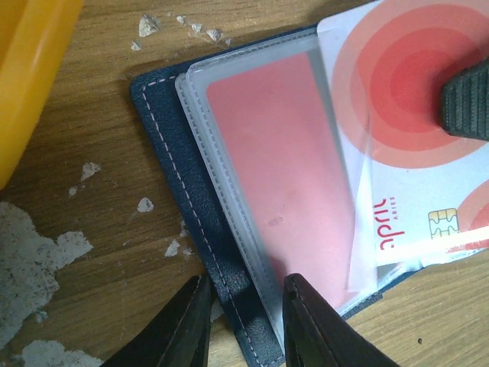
> Where do I need to move, side to side and up and down, to be pointing at the orange bin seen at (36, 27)?
A. left: 3.4 centimeters / up: 7.4 centimeters B. right: 3.4 centimeters / up: 7.4 centimeters C. left: 3.4 centimeters / down: 7.4 centimeters D. right: 3.4 centimeters / down: 7.4 centimeters
A.
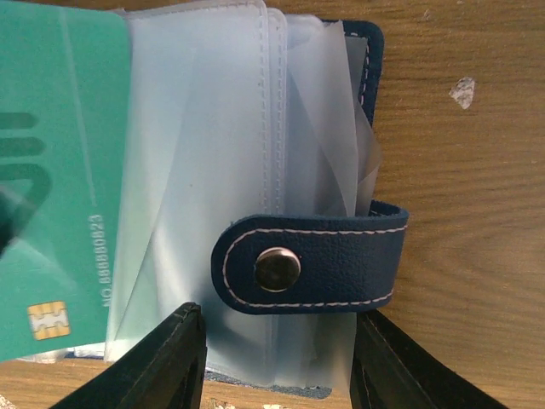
> Where do I need to move, side to side and up and down, to be pointing at the teal card?
A. right: 5.3 centimeters / up: 6.9 centimeters B. left: 5.3 centimeters / up: 6.9 centimeters C. right: 5.3 centimeters / down: 6.9 centimeters D. left: 5.3 centimeters / down: 6.9 centimeters
B.
